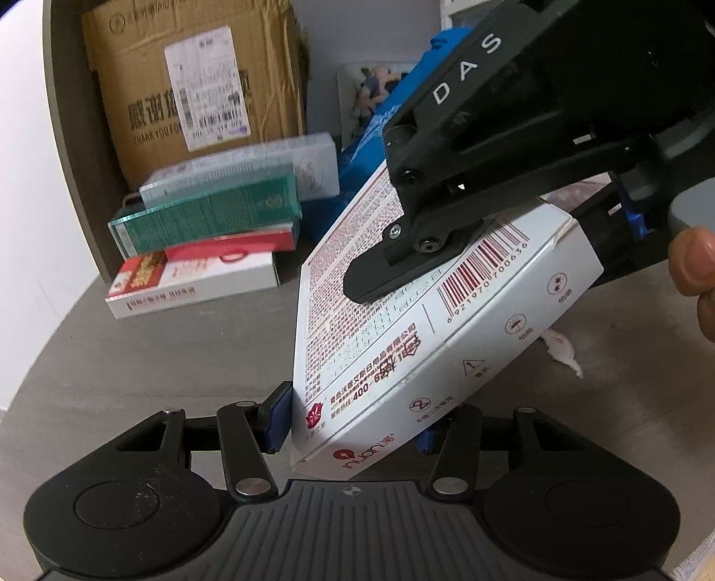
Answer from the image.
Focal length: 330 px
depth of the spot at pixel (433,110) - 6.2 cm.
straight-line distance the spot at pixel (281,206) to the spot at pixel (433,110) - 20.8 cm.
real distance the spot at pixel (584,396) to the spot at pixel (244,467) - 19.3 cm.
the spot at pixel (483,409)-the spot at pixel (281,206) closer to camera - The spot at pixel (483,409).
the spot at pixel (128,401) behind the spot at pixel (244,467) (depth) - 11.5 cm.
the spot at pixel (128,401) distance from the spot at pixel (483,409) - 22.4 cm.
